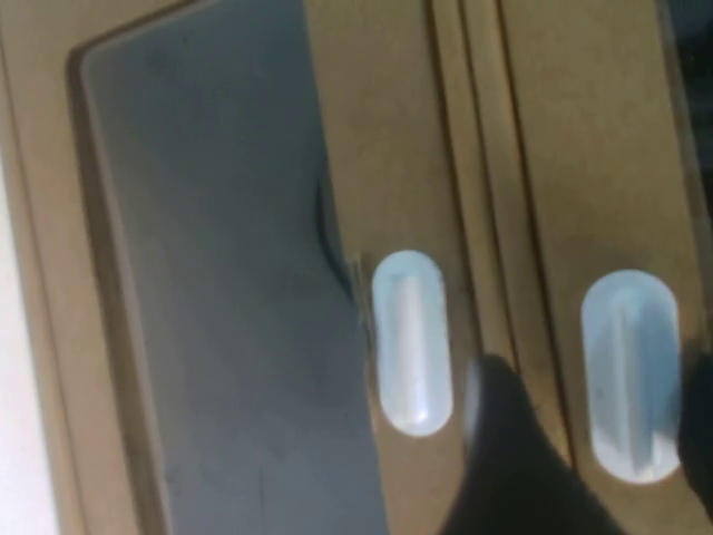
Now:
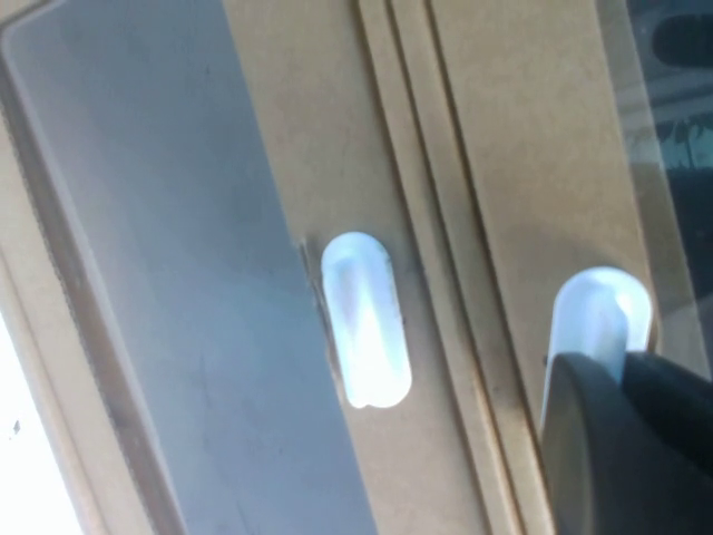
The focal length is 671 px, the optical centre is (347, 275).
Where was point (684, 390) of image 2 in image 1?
on the gripper
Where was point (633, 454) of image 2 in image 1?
on the gripper
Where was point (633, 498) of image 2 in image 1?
on the gripper
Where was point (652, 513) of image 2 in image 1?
on the gripper
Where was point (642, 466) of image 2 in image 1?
on the gripper
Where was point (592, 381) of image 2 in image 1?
on the gripper
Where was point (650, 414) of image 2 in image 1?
on the gripper
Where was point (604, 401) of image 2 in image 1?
on the gripper
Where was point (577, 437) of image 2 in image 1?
on the gripper
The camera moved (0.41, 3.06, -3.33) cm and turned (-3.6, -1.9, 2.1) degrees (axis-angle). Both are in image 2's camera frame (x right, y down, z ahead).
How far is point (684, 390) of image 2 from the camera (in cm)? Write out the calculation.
Match in image 1: it moves with the camera, so can't triangulate
Depth: about 9.8 cm
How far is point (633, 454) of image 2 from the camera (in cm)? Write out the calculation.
Match in image 1: it moves with the camera, so can't triangulate
Depth: about 8.1 cm
